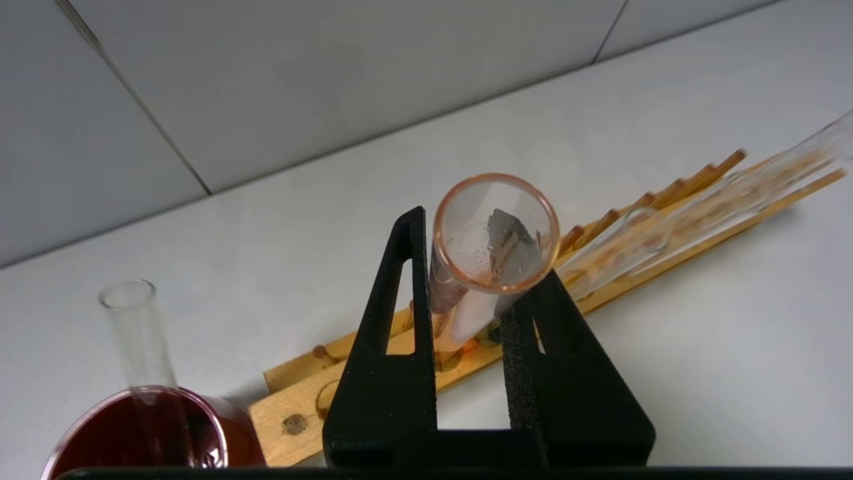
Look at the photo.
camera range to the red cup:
0.218 meters
